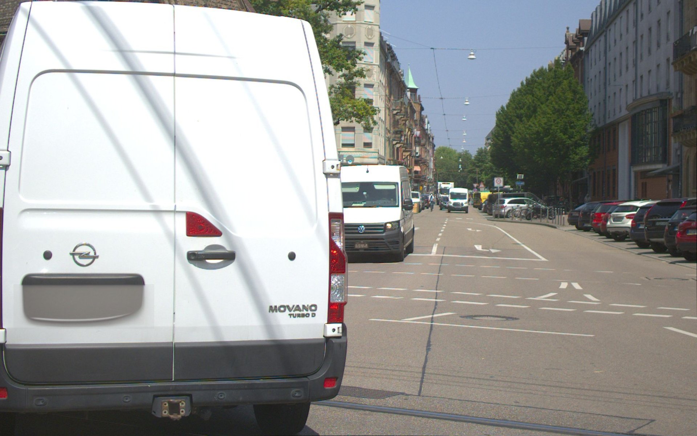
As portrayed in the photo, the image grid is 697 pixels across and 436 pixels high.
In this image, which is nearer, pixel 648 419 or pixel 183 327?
pixel 183 327

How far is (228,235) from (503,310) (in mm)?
11492

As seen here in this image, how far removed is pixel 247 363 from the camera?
648 centimetres

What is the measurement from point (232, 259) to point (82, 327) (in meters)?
0.83

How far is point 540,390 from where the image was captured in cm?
994

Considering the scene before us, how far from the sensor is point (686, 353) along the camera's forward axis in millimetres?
12763

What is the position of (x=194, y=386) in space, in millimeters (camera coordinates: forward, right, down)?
(6425, -785, 888)

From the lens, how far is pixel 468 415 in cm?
866

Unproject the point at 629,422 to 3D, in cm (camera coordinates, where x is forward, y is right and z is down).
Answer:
(845, 192, 141)

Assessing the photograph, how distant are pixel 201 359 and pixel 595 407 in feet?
12.3

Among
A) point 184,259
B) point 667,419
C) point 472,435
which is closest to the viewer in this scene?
point 184,259

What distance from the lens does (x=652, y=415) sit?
8859mm

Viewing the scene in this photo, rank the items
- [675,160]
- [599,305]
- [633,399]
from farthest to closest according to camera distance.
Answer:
[675,160] > [599,305] > [633,399]

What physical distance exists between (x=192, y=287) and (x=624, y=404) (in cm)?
422

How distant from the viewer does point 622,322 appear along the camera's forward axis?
647 inches

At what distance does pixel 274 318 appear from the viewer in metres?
6.58

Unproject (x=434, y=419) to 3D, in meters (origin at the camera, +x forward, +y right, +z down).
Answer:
(8.41, 0.60, 1.38)

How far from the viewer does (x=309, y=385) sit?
667 cm

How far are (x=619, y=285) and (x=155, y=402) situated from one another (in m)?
18.8

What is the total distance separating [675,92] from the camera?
239 ft

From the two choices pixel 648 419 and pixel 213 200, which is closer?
pixel 213 200

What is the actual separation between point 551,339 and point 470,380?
376 cm

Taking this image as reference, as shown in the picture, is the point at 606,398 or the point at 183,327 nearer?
the point at 183,327
